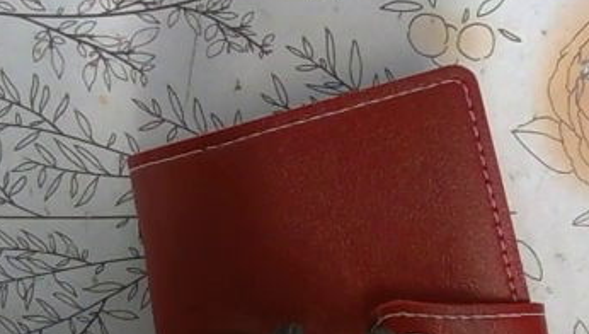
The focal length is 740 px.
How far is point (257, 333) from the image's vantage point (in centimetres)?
15.2

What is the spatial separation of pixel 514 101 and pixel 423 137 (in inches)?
1.11

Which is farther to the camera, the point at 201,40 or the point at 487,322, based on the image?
the point at 201,40

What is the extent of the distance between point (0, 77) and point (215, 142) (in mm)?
53

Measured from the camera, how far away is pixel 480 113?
148mm

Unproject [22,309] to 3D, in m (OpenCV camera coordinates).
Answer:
(-0.062, 0.032, 0.168)

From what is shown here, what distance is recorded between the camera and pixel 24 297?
0.168 metres

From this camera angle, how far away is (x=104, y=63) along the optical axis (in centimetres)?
16.7

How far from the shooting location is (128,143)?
16.7 centimetres

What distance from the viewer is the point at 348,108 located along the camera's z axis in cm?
15.1

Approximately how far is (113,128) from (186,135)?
0.016 metres

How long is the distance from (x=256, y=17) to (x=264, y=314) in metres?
0.064

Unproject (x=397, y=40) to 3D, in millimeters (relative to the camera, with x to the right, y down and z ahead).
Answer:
(23, -27, 164)

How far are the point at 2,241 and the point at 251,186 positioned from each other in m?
0.061

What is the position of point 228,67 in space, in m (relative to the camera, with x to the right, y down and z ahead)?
(-0.014, -0.021, 0.166)

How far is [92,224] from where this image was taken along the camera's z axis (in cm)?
16.7

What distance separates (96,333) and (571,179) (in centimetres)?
11.3

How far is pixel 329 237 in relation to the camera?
15.0cm

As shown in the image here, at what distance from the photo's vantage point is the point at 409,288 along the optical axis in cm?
14.9
